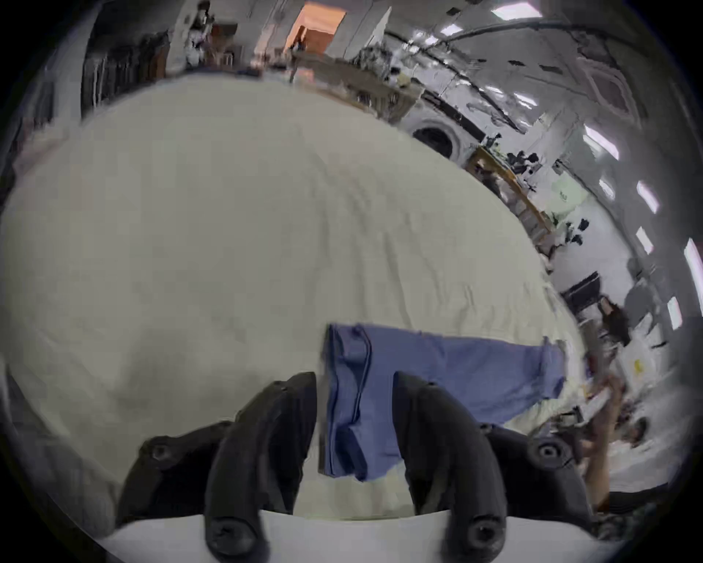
Operator: Say the depth of the surface at (524, 261).
(A) 0.62 m
(B) 0.31 m
(C) 0.87 m
(D) 0.44 m
Robot: A
Operator: Kindly provide the distance between the surface at (506, 230) and the surface at (487, 157).
(A) 0.57 m
(B) 1.06 m
Robot: B
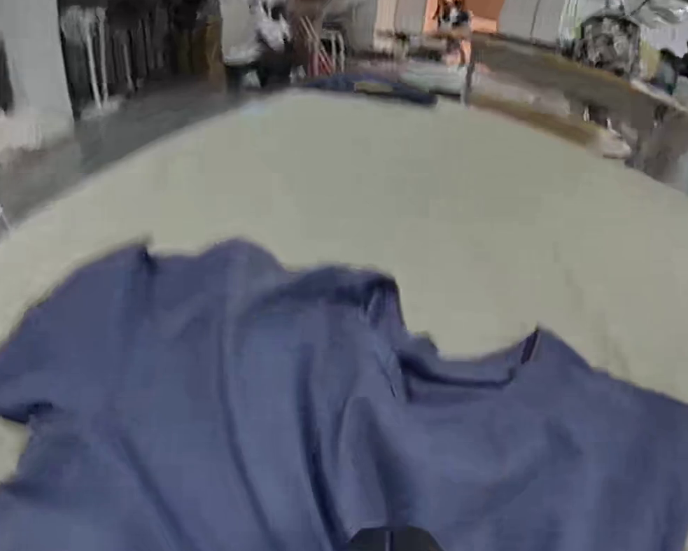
Operator: Say the depth of the surface at (431, 96).
(A) 0.46 m
(B) 0.80 m
(C) 0.27 m
(D) 0.16 m
Robot: B
Operator: Kindly provide the distance between the surface at (586, 269) and the surface at (122, 108).
(A) 3.76 m
(B) 2.02 m
Robot: A
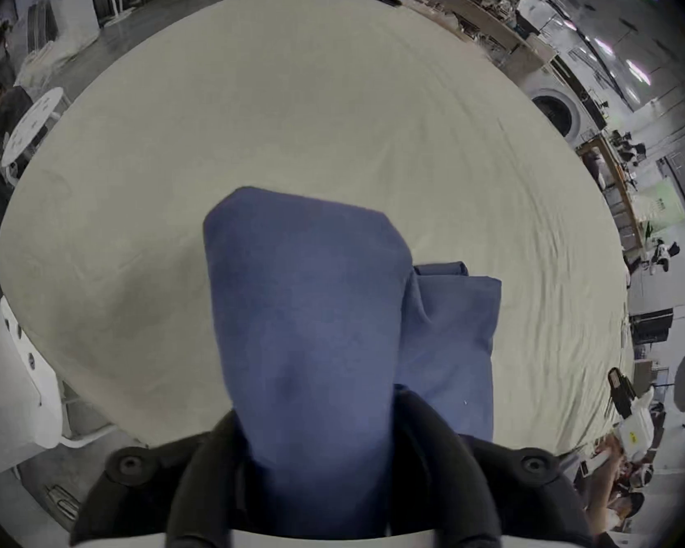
Operator: Say the depth of the surface at (429, 106).
(A) 1.71 m
(B) 0.92 m
(C) 0.26 m
(D) 0.49 m
Robot: C
Operator: Kindly provide the distance between the surface at (435, 122) and the surface at (480, 125).
(A) 0.07 m
(B) 0.11 m
Robot: B
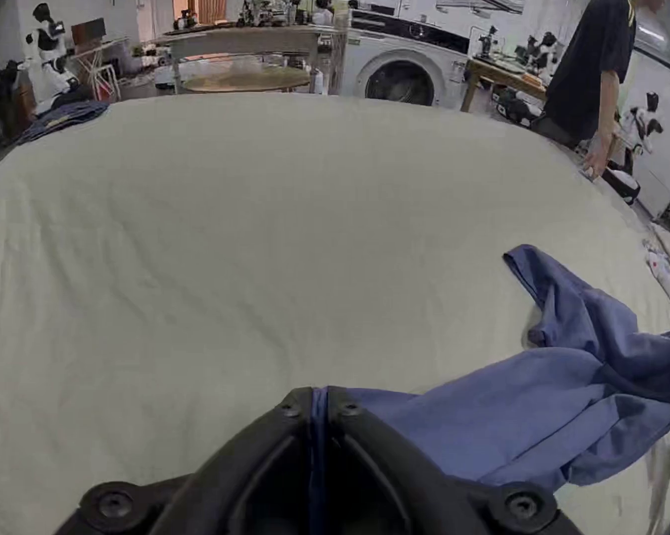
Operator: Say the depth of the surface at (390, 42).
(A) 3.45 m
(B) 0.96 m
(C) 1.82 m
Robot: B
Operator: Kindly provide the distance between the surface at (223, 278) and the surface at (329, 62).
(A) 1.40 m
(B) 0.87 m
(C) 0.34 m
(D) 0.54 m
Robot: A
